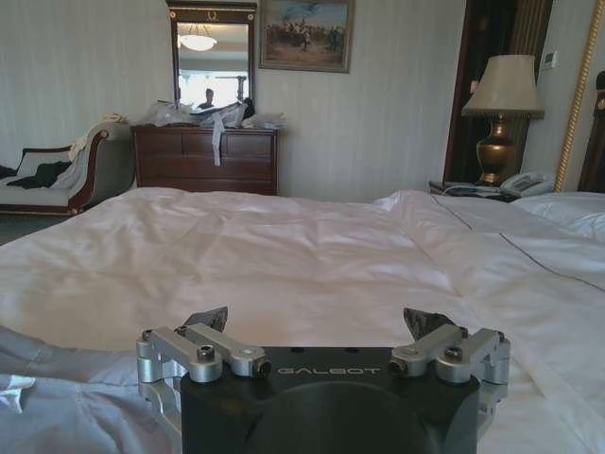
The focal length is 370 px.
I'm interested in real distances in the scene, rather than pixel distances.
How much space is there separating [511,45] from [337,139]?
1.516 meters

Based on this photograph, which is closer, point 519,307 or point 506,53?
point 519,307

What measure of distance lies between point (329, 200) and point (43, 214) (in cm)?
242.1

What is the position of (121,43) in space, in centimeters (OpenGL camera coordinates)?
(-155.3, 162.9, -322.3)

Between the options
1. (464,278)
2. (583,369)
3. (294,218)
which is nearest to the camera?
(583,369)

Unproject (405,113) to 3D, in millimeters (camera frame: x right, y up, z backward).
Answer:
(985, 1073, -3404)

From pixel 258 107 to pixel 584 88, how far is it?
2.406 m

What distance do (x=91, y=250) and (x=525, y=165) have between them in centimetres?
242.0

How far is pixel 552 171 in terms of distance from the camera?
2.038 meters

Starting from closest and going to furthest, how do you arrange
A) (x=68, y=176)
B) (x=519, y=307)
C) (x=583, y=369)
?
(x=583, y=369)
(x=519, y=307)
(x=68, y=176)

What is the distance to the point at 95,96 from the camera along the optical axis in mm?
3340

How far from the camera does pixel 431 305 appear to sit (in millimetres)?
644

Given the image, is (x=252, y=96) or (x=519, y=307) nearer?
(x=519, y=307)

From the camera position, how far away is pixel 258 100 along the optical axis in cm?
336.4

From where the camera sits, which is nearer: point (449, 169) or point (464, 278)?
point (464, 278)

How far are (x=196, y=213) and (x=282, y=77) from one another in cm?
244.4

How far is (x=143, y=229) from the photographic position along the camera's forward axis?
1.054 meters

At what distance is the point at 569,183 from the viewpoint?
1.896 meters

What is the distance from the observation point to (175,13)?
3.114 meters

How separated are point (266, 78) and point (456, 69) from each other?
1.709 meters

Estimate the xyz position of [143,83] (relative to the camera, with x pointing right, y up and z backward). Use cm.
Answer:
(-139.7, 131.2, -331.3)

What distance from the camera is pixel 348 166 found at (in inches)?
139.14

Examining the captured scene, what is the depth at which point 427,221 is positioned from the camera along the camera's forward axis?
3.564ft
